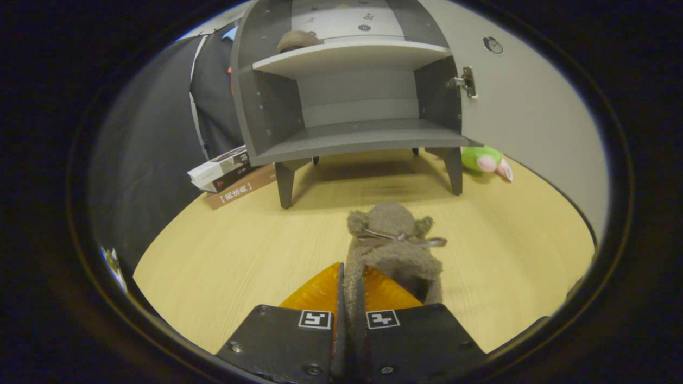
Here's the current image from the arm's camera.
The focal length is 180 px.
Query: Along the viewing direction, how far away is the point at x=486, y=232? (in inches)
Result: Approximately 8 in.
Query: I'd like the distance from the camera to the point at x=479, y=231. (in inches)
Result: Approximately 8 in.
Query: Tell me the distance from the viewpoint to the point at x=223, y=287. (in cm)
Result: Approximately 17 cm.
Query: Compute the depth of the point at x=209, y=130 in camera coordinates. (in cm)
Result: Approximately 67 cm.
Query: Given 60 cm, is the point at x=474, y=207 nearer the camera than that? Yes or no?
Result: Yes.
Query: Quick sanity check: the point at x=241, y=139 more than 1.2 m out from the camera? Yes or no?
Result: No.
